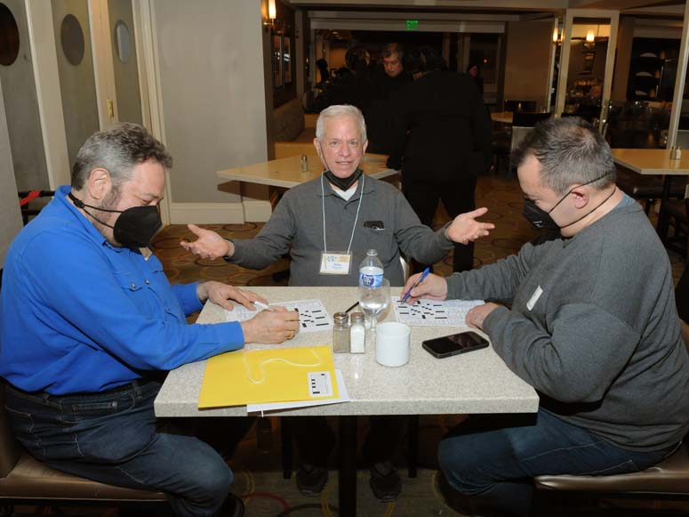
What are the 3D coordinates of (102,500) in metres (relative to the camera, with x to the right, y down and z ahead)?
(-0.68, 0.68, 1.62)

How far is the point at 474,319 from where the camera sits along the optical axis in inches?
73.2

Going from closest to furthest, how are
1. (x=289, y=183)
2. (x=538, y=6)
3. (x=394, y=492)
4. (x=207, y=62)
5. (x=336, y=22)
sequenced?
(x=394, y=492) → (x=289, y=183) → (x=207, y=62) → (x=538, y=6) → (x=336, y=22)

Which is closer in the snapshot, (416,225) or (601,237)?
(601,237)

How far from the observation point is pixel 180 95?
6022 mm

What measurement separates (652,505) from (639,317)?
1255mm

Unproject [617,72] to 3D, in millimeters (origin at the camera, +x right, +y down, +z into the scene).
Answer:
(6387, -4348, 13457)

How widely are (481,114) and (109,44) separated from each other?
318 centimetres

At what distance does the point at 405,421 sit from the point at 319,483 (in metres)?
0.44

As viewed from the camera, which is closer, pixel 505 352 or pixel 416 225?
pixel 505 352

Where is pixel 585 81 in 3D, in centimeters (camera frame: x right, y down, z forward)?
(576, -423, 1375)

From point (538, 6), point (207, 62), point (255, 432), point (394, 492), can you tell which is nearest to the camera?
point (394, 492)

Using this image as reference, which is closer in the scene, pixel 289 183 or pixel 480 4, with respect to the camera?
pixel 289 183

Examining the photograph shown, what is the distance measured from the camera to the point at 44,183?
3697 mm

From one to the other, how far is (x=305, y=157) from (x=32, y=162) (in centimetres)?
197

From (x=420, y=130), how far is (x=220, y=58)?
2.83 metres

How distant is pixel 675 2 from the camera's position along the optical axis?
9201 mm

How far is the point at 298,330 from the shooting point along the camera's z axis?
1.81m

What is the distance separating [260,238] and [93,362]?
1050 mm

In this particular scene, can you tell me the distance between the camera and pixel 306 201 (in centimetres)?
258

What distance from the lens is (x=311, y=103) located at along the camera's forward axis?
37.9ft

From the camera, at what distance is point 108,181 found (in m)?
1.64

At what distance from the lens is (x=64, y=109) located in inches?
158
